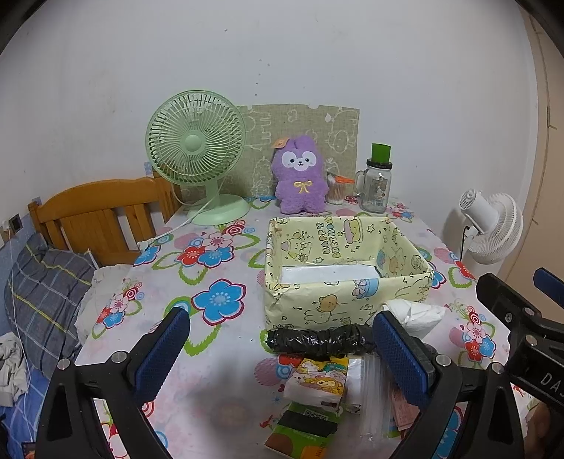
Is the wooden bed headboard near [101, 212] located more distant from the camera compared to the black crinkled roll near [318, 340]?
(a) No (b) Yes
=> b
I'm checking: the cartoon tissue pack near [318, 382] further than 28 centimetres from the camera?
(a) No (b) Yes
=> a
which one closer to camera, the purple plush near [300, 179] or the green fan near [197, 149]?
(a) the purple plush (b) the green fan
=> b
